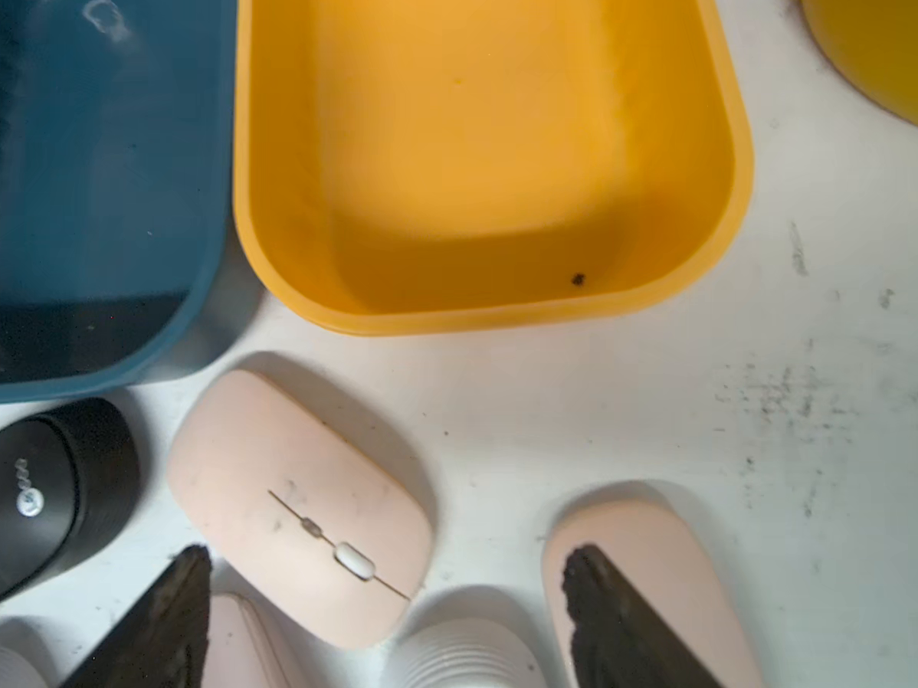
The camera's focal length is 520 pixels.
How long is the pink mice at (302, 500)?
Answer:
About 106 mm.
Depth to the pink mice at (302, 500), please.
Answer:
About 184 mm.
